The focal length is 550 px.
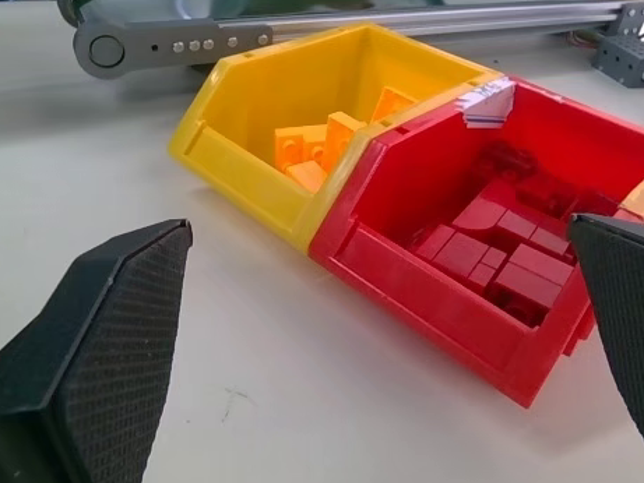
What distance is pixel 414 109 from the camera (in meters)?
0.278

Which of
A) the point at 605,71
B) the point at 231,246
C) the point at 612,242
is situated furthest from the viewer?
the point at 605,71

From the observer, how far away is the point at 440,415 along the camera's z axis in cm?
22.3

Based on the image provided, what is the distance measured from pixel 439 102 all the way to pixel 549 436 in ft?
0.544

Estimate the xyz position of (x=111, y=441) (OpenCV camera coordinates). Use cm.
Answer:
(-2.6, 2.4, 7.0)

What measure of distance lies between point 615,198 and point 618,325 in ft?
0.813

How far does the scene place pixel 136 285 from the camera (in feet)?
0.258

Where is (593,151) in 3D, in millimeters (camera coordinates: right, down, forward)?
(153, -51, 307)

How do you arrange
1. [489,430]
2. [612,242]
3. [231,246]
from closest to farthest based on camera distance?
[612,242], [489,430], [231,246]

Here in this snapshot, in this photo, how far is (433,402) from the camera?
0.228 meters

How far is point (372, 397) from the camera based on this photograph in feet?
0.744

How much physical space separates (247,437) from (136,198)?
0.164m

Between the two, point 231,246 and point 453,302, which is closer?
point 453,302

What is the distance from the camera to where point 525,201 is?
310mm

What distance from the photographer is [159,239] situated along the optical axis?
90 millimetres

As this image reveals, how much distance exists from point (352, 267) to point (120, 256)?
172 millimetres

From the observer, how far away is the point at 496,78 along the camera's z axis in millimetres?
323

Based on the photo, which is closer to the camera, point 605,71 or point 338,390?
point 338,390

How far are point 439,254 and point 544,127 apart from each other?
0.408ft

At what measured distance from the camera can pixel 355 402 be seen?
22.4 centimetres

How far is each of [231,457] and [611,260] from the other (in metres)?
0.157

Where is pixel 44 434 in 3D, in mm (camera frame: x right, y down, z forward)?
(-29, 20, 60)

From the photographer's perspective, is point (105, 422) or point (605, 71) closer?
point (105, 422)
